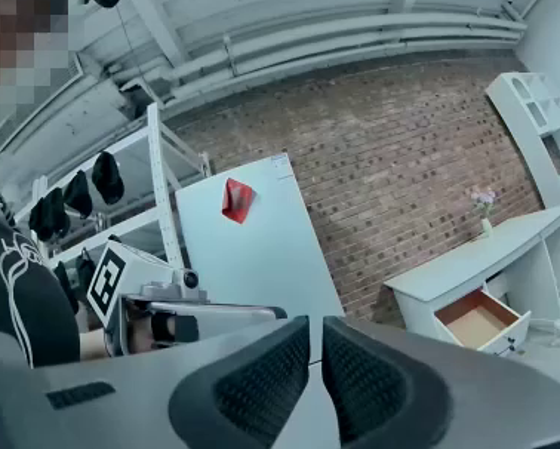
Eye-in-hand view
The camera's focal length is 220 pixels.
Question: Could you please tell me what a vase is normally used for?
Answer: A vase is normally used for holding and displaying flowers.

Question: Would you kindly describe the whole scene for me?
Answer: A gripper with dark, textured fingers is held over a white table with a crumpled red item on it, and a person holding another device with a square black-and-white marker is at the left. A white rack with dark items stands at the left, and a white desk with an open drawer and a vase of flowers is at the right. Pale pipes run along the top of the room.

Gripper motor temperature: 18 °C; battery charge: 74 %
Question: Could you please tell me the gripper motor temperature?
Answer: The gripper motor temperature is 18 °C.

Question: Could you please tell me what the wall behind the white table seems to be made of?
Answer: The wall appears to be made of brick.

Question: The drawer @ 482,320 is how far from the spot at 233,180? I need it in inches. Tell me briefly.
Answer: Just about 54.6 inches.

